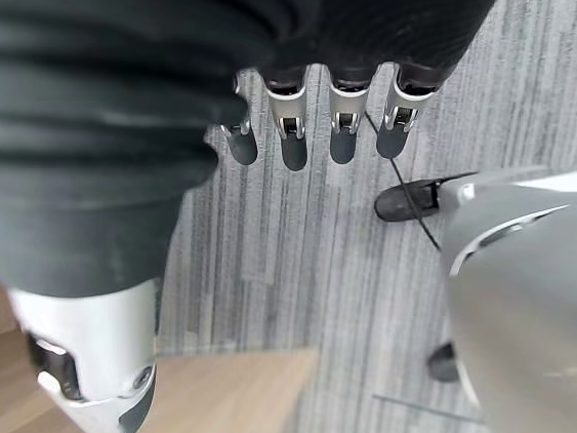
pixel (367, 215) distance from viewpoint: 622 millimetres
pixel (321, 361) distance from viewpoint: 661 millimetres
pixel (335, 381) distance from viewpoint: 656 millimetres
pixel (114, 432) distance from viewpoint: 77 millimetres
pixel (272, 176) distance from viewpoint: 664 millimetres
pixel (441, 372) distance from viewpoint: 590 millimetres
